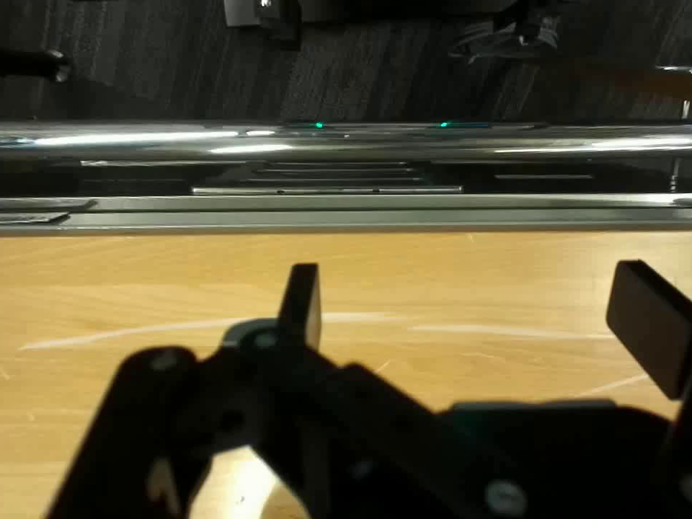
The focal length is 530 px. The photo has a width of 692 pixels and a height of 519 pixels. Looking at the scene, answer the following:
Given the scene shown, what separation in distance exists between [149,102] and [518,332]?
1.23 m

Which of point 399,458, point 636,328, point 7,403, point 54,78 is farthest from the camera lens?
point 54,78

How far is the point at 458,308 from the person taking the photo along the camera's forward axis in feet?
1.10

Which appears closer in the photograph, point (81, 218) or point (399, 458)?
point (399, 458)

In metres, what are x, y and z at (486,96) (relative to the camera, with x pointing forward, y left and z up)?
(1.266, -0.341, 0.397)

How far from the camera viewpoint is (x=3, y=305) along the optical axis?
35.2 cm

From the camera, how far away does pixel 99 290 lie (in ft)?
1.13

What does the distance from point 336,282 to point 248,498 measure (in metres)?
0.17

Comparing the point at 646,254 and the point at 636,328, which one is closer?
the point at 636,328

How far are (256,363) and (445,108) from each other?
1261 mm

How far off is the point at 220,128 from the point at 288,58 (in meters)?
1.00

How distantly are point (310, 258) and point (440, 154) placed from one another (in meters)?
0.11

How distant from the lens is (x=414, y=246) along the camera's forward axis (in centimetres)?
32.7

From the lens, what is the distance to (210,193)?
1.207 ft

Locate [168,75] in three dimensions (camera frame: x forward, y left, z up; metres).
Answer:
(1.302, 0.421, 0.440)

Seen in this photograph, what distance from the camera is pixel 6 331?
35.7 centimetres

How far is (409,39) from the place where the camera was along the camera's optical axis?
1.24m

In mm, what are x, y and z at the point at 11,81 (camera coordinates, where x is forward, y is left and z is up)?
(1327, 793, 423)

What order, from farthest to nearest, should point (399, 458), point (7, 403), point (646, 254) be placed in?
point (7, 403)
point (646, 254)
point (399, 458)

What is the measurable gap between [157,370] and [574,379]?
1.030 feet

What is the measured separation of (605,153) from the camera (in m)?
0.33

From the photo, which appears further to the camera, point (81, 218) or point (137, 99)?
point (137, 99)

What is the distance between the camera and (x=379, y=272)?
33.2cm
